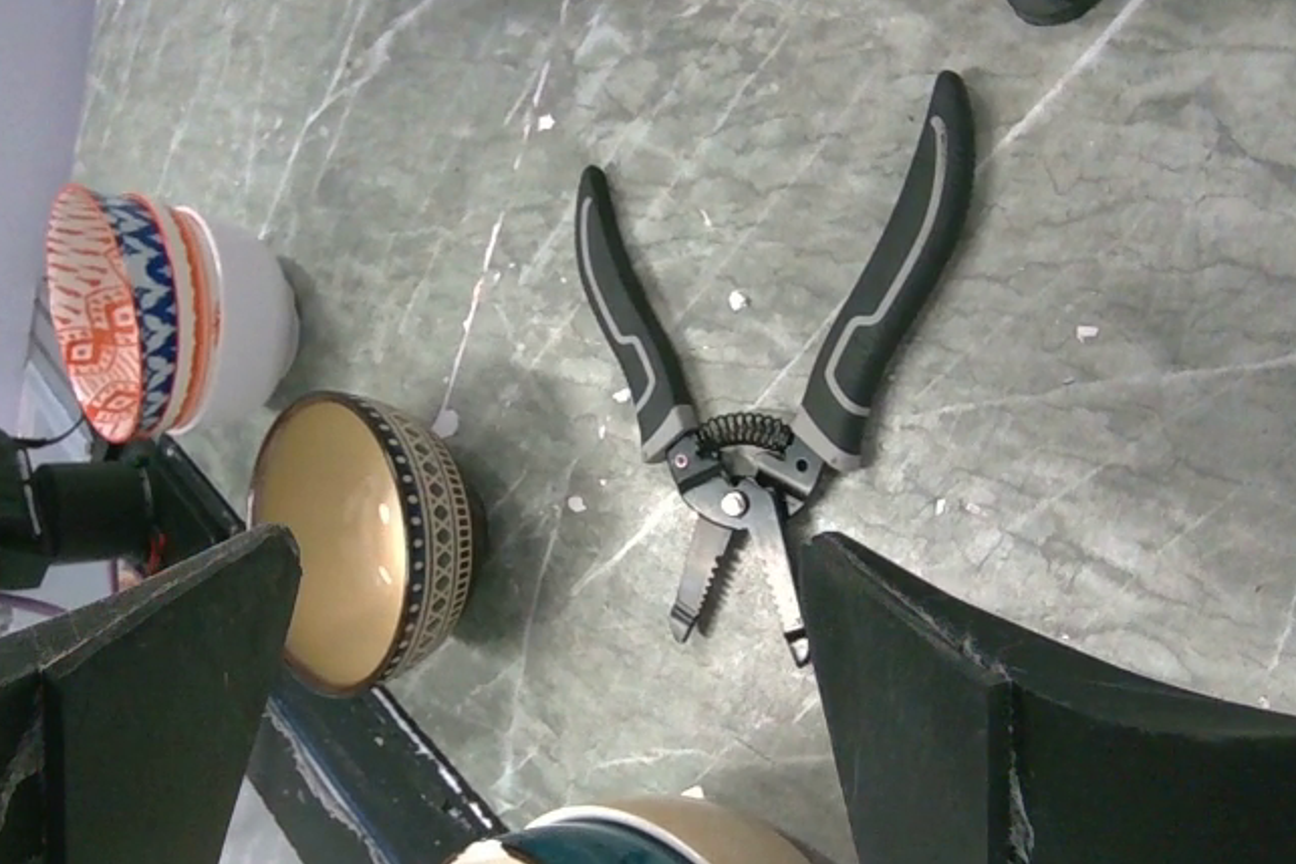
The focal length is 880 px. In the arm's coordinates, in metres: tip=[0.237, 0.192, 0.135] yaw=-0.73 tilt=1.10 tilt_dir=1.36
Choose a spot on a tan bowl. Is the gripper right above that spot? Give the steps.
Tan bowl: pixel (355, 476)
Where the gripper would land: (880, 511)
Error right in the picture ≈ -0.165 m
Error up in the picture ≈ 0.007 m
Picture right, in the arm's axes = (cos(yaw), sin(yaw)) = (cos(-0.73), sin(-0.73)) = (0.745, -0.667)
Picture up, in the arm's axes = (-sin(yaw), cos(yaw)) = (0.667, 0.745)
Move = error right · picture right + error up · picture up = -0.165 · (0.745, -0.667) + 0.007 · (0.667, 0.745) = (-0.118, 0.115) m
New position = tip + move = (0.237, 0.192) + (-0.118, 0.115) = (0.119, 0.307) m
Length of the move = √((-0.118)² + 0.115²) = 0.165 m
Lined up (within 0.02 m)? 0.165 ≥ 0.02, so no
